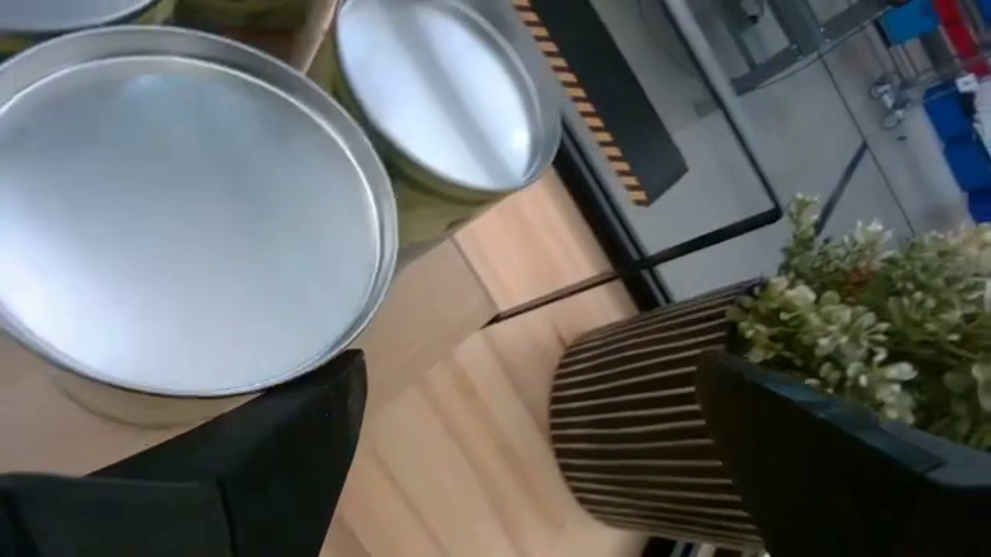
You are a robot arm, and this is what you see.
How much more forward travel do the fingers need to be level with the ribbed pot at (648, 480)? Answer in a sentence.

Along the tool axis, the ribbed pot sits beyond the tool tip by 4.0 inches.

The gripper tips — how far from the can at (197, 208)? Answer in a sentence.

The distance from the fingertips to the can at (197, 208) is 2.9 inches.

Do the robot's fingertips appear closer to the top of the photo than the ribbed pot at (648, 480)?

Yes.

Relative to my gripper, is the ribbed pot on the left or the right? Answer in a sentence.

Aligning the TCP with the ribbed pot requires a shift to the right.

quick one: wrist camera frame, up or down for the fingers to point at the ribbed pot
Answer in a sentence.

To point straight at the ribbed pot, the robot's hand shifts in its camera picture down.

